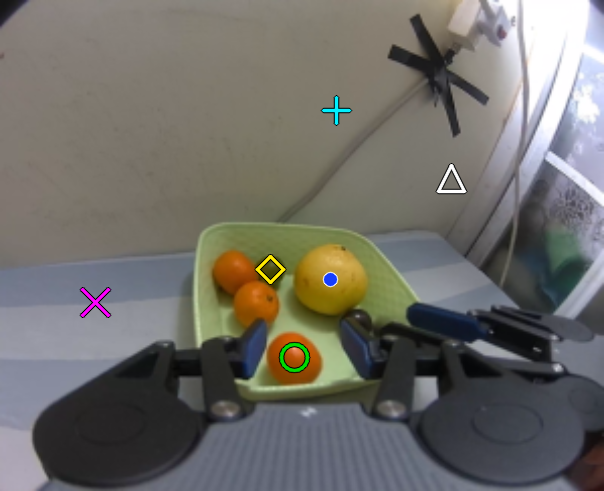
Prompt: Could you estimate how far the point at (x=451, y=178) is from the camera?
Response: 17.5 inches

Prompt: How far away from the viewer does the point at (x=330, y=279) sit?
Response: 9.2 inches

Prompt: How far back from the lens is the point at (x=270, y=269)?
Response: 10.4 inches

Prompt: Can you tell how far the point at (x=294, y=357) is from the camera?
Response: 6.7 inches

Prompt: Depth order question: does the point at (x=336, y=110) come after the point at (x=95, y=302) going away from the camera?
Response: Yes

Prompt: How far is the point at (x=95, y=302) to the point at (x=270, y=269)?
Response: 6.8 inches

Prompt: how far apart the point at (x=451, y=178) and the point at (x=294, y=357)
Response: 17.1 inches

